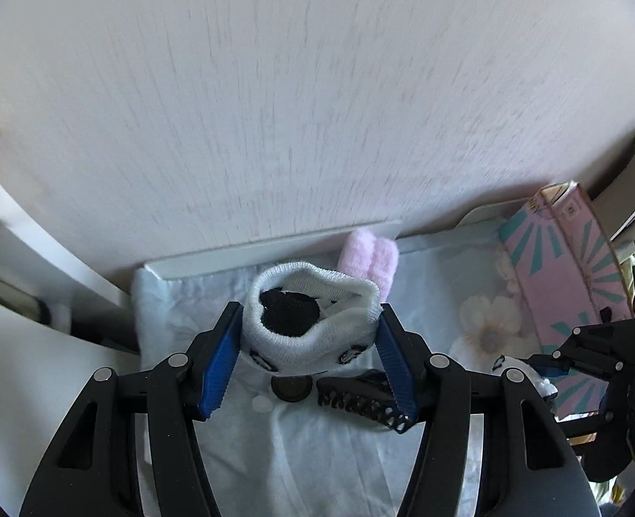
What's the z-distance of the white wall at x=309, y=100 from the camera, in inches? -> 5.5 in.
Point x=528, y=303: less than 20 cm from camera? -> No.
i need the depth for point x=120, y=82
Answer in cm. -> 8.9 cm.
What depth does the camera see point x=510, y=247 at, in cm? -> 31.4 cm.
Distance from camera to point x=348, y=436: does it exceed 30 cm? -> No.
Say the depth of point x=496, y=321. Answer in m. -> 0.292 m.
